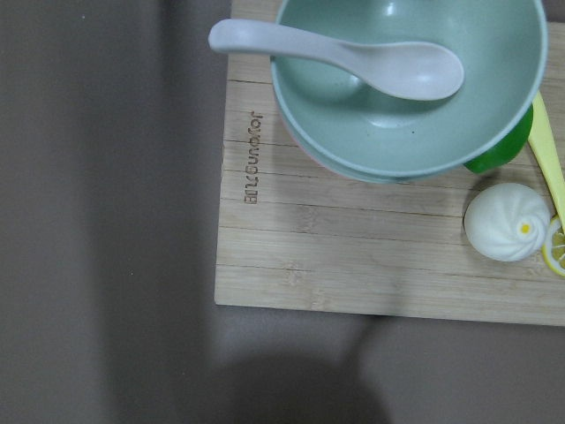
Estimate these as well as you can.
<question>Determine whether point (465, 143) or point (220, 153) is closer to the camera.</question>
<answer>Point (465, 143) is closer.</answer>
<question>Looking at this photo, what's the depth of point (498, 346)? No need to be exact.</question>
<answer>The depth is 0.35 metres.</answer>
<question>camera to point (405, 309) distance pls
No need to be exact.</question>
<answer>It's 0.33 metres away.</answer>
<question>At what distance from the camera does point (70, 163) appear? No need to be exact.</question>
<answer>Approximately 0.32 metres.</answer>
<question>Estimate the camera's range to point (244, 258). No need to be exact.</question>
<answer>Estimated at 0.32 metres.</answer>
